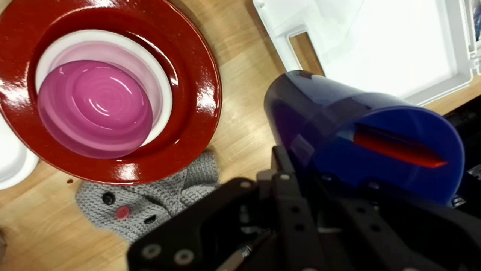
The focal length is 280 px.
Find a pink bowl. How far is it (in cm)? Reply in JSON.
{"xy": [94, 104], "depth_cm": 34.4}
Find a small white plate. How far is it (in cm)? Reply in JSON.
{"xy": [19, 160], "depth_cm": 36.0}
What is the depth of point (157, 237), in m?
0.088
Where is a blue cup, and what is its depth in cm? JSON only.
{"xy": [314, 106], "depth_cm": 16.8}
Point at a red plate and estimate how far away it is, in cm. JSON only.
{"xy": [37, 21], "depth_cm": 28.9}
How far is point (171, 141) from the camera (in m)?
0.373
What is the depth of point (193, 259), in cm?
8.4
